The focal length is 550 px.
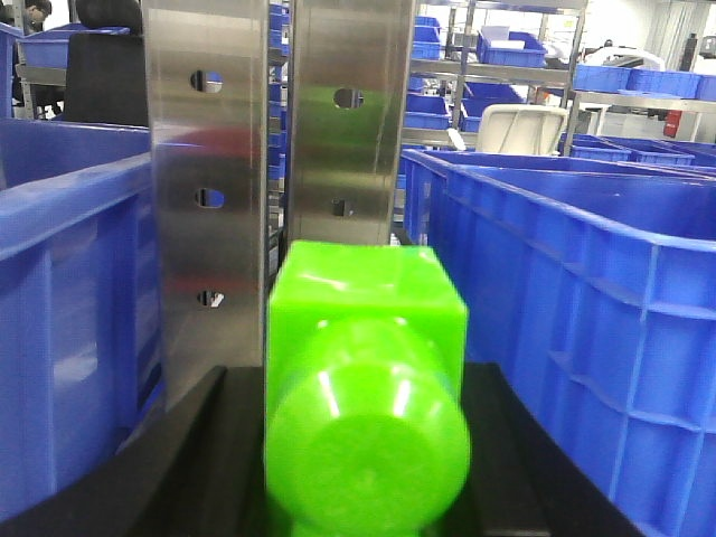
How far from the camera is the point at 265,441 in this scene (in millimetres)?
86

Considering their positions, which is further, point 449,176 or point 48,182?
point 449,176

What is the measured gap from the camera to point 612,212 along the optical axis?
0.633m

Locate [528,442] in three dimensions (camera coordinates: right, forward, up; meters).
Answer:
(0.026, 0.080, -0.028)

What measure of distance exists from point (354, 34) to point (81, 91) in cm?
232.7

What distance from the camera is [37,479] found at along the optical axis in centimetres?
21.7

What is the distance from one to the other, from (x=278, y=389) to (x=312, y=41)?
0.168 m

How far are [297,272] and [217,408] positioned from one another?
2.6 centimetres

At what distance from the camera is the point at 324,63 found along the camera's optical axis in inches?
8.71

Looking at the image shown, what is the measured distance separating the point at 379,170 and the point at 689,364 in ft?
0.481

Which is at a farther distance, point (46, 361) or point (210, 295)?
point (210, 295)

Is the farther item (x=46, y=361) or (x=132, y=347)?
(x=132, y=347)

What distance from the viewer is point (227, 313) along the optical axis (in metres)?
0.250

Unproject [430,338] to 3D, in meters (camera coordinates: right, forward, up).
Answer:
(0.014, 0.089, -0.015)

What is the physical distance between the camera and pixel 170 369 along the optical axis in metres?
0.262

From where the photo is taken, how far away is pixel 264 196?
232 millimetres

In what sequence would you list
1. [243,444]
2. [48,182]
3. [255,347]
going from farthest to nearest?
[255,347] → [48,182] → [243,444]

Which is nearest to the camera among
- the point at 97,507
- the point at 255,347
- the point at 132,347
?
the point at 97,507

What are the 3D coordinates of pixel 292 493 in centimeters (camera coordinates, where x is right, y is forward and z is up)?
(-0.7, 7.9, -3.5)

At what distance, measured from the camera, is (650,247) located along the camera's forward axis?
214 mm

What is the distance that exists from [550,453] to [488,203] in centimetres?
36.2

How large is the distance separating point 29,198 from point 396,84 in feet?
0.456

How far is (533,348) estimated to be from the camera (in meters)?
0.325
